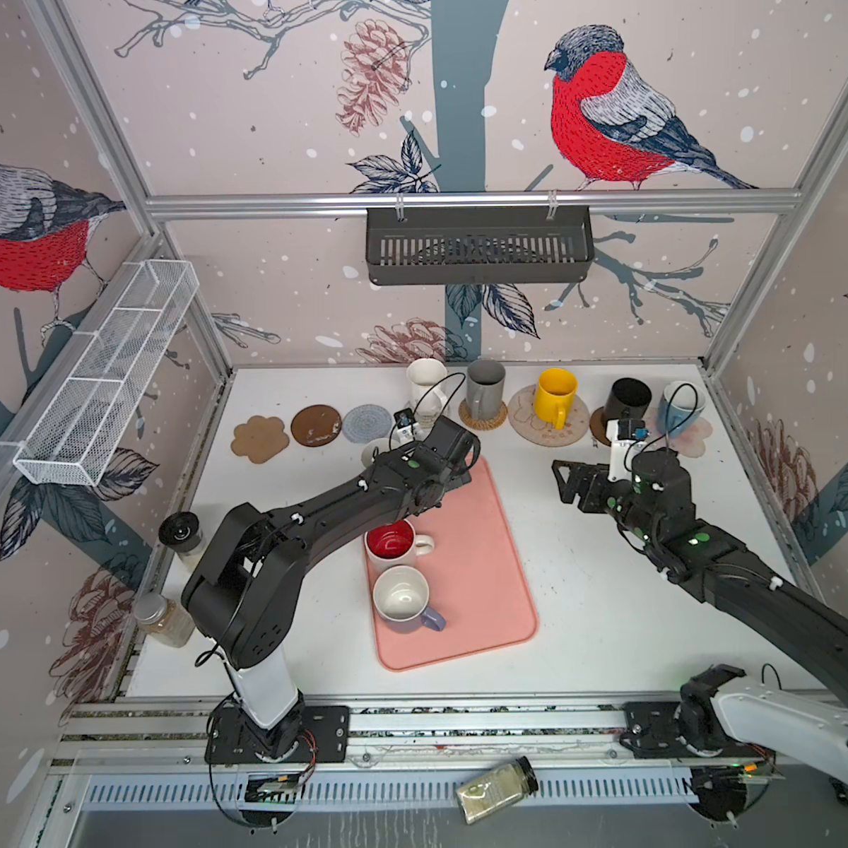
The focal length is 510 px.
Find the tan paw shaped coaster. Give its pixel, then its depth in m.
(258, 438), 1.103 m
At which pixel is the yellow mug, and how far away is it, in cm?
(555, 397), 105.8 cm
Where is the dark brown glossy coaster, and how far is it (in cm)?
(319, 425), 111.2 cm
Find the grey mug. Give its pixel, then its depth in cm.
(485, 377), 107.7 cm
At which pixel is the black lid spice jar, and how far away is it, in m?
(179, 531), 0.837 m
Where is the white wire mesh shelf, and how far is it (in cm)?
(83, 422), 72.9 cm
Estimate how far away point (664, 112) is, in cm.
86.0
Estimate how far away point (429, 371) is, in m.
1.08
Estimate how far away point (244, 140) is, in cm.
89.5
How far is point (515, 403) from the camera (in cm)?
115.4
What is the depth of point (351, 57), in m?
0.80
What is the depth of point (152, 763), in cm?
73.8
